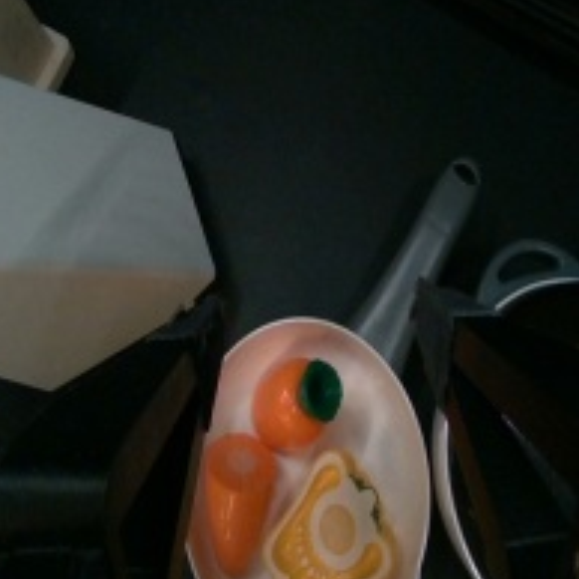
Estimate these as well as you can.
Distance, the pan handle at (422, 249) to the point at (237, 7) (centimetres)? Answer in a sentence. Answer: The real-world distance between the pan handle at (422, 249) and the point at (237, 7) is approximately 18.6 centimetres.
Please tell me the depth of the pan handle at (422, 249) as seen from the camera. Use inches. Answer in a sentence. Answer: The estimated depth of the pan handle at (422, 249) from the camera is 9.1 inches.
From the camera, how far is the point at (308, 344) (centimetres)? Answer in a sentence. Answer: From the viewpoint of this photo, the point at (308, 344) is 22.6 centimetres away.
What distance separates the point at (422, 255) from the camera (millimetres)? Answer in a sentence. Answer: The camera sees the point at (422, 255) at a depth of 230 millimetres.
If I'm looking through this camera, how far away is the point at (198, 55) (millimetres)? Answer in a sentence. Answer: In this image, the depth of the point at (198, 55) is roughly 309 millimetres.
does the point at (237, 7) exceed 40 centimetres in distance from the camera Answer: no
